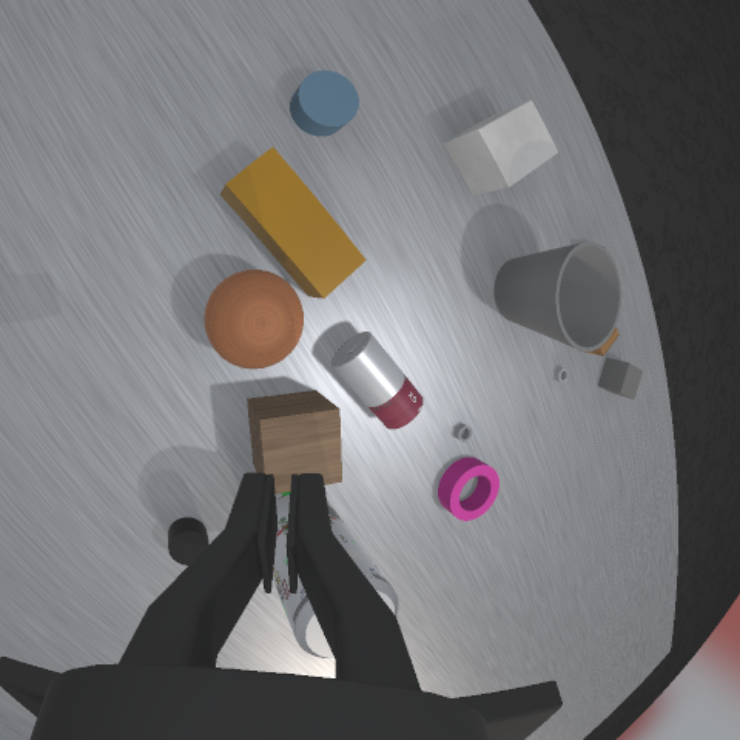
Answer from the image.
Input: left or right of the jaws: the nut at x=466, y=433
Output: right
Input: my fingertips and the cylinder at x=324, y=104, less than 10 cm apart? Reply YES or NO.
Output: NO
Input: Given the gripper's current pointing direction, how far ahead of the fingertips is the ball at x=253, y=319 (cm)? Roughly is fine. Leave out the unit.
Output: 12
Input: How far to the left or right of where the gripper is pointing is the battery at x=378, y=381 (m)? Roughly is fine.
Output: 0.05 right
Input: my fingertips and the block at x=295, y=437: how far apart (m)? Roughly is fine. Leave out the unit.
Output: 0.14
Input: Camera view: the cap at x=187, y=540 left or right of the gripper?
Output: left
